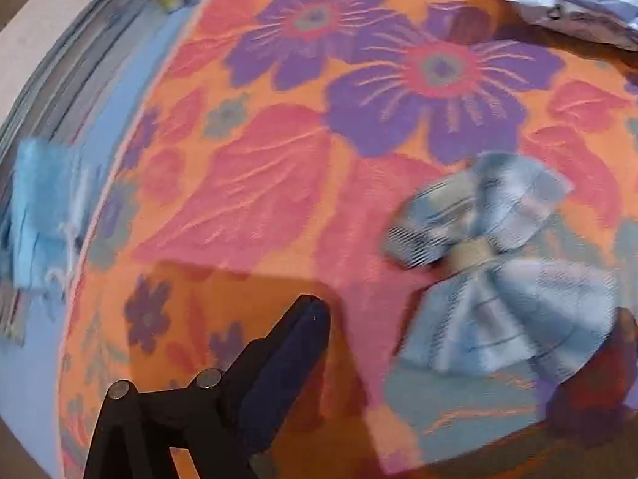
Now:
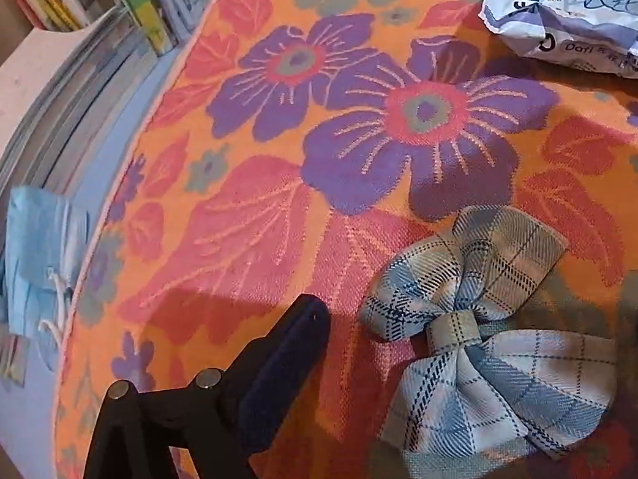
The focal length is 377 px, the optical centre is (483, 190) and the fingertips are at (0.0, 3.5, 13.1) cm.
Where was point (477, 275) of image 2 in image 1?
[491, 208]
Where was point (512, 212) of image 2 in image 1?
[521, 159]
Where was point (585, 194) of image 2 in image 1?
[585, 148]
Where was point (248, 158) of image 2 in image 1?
[268, 107]
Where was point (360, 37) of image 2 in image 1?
out of view
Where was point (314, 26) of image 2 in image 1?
out of view
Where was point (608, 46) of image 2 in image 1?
[611, 19]
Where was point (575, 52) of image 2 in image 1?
[580, 23]
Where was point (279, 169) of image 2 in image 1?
[300, 116]
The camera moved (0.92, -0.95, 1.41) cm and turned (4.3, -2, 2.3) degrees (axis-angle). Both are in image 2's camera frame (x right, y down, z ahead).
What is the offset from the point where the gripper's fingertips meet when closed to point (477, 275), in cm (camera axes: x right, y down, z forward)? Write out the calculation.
In image 1: (491, 208)
Lens distortion: small
With the camera's turn undone = (491, 208) rotated by (-4.3, 2, -2.3) degrees = (506, 236)
Disparity in y = 236 − 275 = -39 px
Pixels from centre = 236 − 190 = 46 px
Depth = (focal length × move down − pixels from centre × move ahead) ÷ disparity = (377 × (-0.95) − 46 × 1.41) ÷ (-39) = (-358.15 − 64.86) ÷ (-39) = -423.01 ÷ (-39) = 10.8 cm
Right of the camera = (x − centre x) × depth ÷ focal length = (477 − 483) × 10.8 ÷ 377 = -0.2 cm
Down from the camera = (y − centre y) × depth ÷ focal length = (275 − 190) × 10.8 ÷ 377 = 2.4 cm
From the fingertips = (right, down, depth) − fingertips = (-0.2, 2.4, 10.8) − (0.0, 3.5, 13.1) = (-0.2, -1.1, -2.3) cm
Between the fingers? maybe
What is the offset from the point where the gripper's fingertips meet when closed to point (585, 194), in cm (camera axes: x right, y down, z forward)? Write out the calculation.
In image 1: (585, 148)
Lens distortion: too large to triangulate
Depth by eye ≈ 13.9 cm
Right of the camera = (x − centre x) × depth ÷ focal length = (585 − 483) × 13.9 ÷ 377 = 3.8 cm
Down from the camera = (y − centre y) × depth ÷ focal length = (194 − 190) × 13.9 ÷ 377 = 0.1 cm
From the fingertips = (right, down, depth) − fingertips = (3.8, 0.1, 13.9) − (0.0, 3.5, 13.1) = (3.8, -3.4, 0.8) cm
Between the fingers? no
